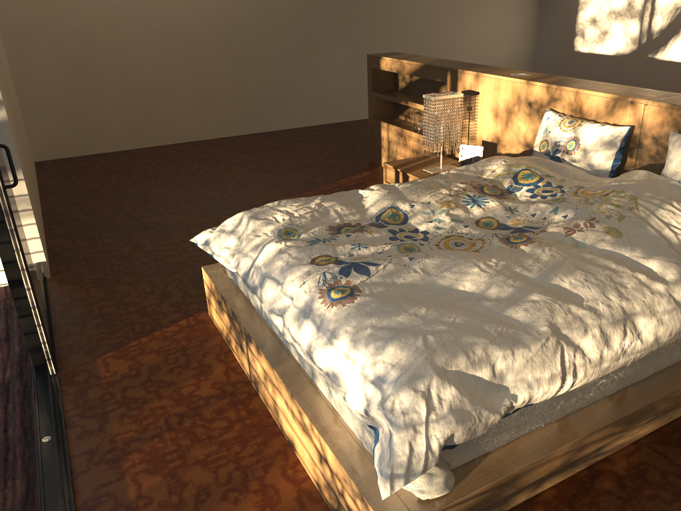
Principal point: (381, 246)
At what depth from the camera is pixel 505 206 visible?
8.63 feet

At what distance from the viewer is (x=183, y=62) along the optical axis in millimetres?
6140

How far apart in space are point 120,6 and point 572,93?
455 centimetres

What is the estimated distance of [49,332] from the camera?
8.80ft

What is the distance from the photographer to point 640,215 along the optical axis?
7.51 feet

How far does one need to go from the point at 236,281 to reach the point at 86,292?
1.12 m

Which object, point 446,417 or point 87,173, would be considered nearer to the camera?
point 446,417

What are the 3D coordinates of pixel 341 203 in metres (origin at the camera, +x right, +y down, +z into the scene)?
(-0.18, -0.20, 2.70)

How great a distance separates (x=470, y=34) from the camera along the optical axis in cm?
781

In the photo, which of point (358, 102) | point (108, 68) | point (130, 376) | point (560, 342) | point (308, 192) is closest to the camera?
point (560, 342)

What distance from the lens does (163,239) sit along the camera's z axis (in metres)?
3.89

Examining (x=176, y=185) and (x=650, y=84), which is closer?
(x=176, y=185)

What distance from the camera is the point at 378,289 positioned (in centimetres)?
194

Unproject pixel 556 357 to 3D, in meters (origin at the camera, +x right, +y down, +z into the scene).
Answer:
(0.50, 0.32, 1.68)

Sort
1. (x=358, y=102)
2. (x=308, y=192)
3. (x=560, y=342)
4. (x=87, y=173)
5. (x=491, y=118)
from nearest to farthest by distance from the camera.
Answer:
(x=560, y=342)
(x=491, y=118)
(x=308, y=192)
(x=87, y=173)
(x=358, y=102)

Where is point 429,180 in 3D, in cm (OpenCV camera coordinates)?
(24, -33, 297)

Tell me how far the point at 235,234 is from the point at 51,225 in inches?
92.0

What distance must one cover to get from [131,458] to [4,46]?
4.86 meters

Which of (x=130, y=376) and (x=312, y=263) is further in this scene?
(x=130, y=376)

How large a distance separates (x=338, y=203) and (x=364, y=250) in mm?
544

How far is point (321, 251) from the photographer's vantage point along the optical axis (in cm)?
222

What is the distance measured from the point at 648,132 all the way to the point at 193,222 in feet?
9.74

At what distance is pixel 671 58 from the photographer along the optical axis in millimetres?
6746
